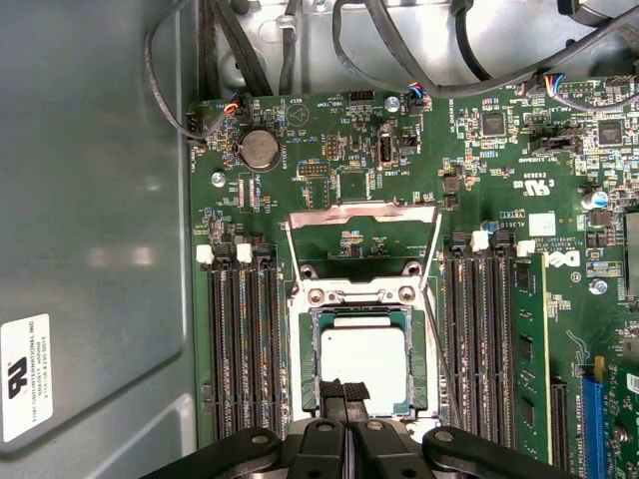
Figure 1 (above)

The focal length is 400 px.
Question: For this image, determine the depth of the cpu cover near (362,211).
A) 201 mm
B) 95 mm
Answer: A

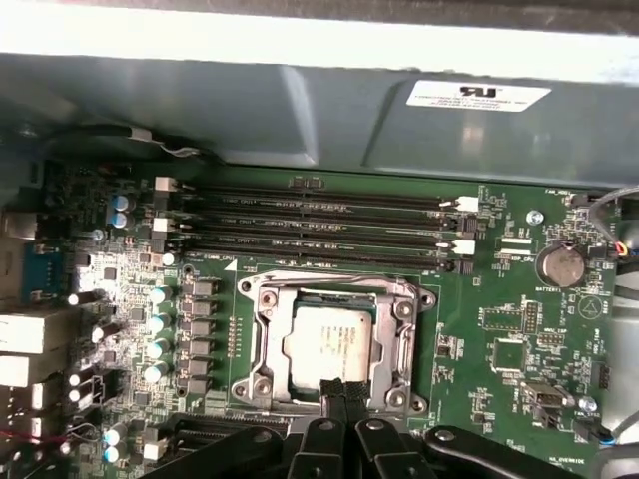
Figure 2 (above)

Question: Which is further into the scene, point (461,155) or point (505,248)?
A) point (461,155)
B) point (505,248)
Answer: B

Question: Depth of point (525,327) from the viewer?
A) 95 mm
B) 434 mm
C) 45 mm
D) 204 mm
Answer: D

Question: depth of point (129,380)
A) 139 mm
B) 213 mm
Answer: B

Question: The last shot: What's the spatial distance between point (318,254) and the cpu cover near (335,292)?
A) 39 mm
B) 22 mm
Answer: B

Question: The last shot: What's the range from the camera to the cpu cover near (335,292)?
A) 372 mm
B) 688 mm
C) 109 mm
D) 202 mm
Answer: D

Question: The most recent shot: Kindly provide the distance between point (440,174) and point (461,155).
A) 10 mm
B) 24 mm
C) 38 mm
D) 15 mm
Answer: C

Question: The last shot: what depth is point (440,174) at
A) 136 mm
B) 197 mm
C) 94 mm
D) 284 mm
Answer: B

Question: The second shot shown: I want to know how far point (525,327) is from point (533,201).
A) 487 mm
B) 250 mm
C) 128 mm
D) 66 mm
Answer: D

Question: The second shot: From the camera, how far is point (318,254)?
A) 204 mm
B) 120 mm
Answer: A

